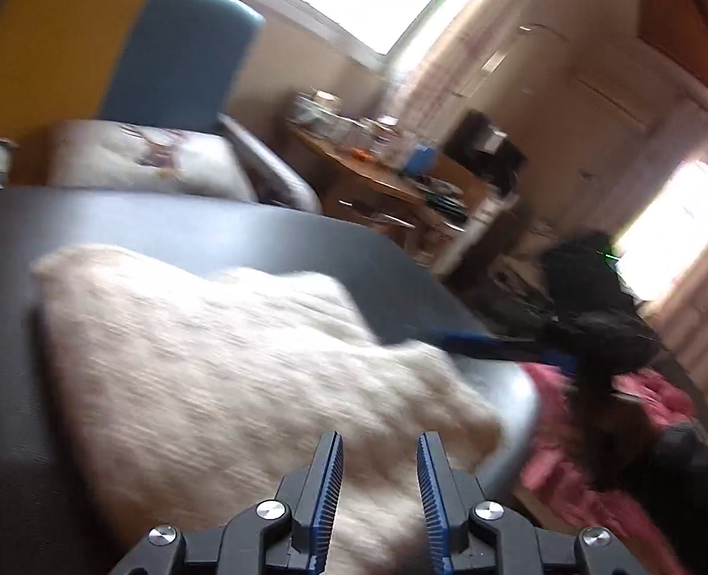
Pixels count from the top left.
What's the camera depth reading for point (310, 252)? Answer in meters. Round it. 0.6 metres
How far is point (204, 78) from me, looking through this camera? Answer in meters. Round it. 0.8 metres
What is the distance between the camera and point (498, 182)? Answer in meters. Round it. 2.5 metres
Say whether point (402, 234) sits closer to the lens than point (390, 126) does. No
